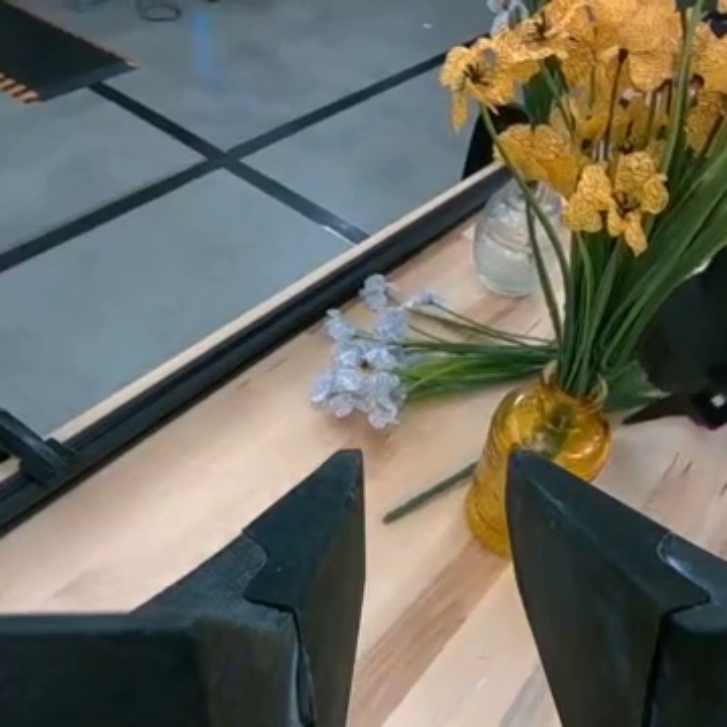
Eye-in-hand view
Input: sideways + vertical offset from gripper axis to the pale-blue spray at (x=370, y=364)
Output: To line the gripper up with the pale-blue spray at (x=370, y=364) in its own frame, it should move 1.5 centimeters left and 8.0 centimeters down.
